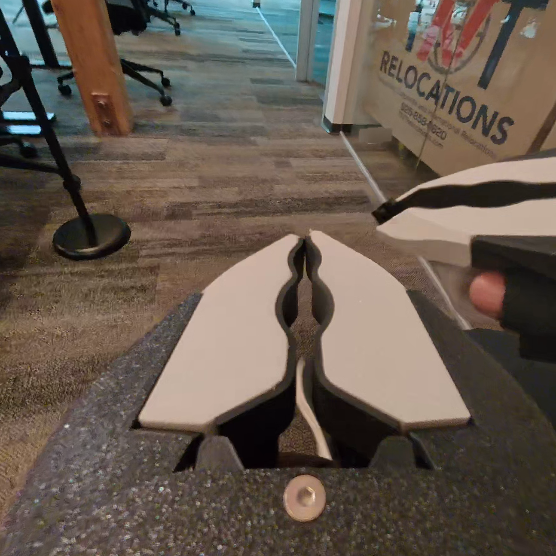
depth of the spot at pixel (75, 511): 5.7 cm
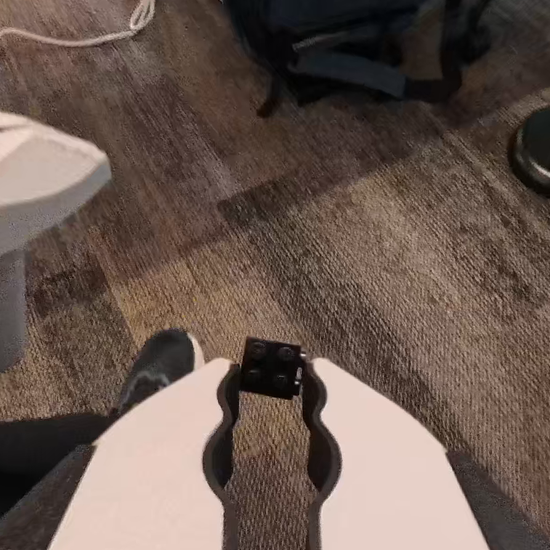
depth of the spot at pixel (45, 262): 98.6 cm
